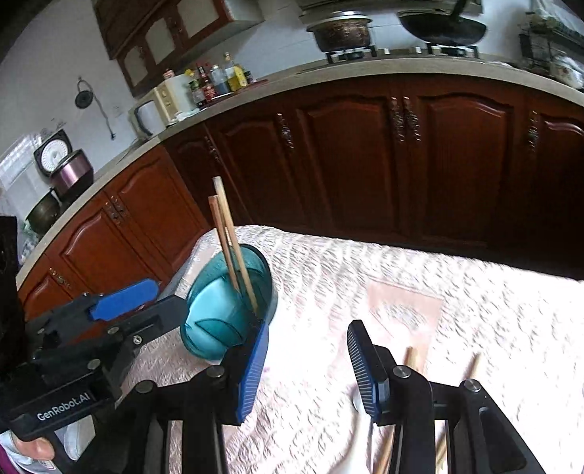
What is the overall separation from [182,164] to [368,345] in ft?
4.420

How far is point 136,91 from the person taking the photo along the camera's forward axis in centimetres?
128.7

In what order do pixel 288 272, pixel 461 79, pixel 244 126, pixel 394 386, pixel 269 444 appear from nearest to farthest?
1. pixel 394 386
2. pixel 269 444
3. pixel 288 272
4. pixel 461 79
5. pixel 244 126

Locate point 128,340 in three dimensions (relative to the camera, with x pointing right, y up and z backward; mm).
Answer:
(-82, -48, -93)

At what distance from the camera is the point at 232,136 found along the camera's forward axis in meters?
0.941

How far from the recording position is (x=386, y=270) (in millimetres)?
286

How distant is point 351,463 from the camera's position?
6.31 inches

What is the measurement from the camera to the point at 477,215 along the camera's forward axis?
0.674 meters

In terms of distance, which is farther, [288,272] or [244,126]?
[244,126]

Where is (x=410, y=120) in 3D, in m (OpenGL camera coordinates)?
(0.342, 0.354, -0.604)

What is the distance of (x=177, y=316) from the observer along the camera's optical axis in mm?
124

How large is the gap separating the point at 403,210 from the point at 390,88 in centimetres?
44.4

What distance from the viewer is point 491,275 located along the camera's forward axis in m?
0.214

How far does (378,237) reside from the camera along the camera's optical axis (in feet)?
3.232

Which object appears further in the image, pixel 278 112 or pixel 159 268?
pixel 159 268

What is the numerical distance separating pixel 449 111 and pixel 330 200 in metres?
0.579

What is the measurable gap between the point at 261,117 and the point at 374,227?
618mm

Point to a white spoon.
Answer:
(351, 469)
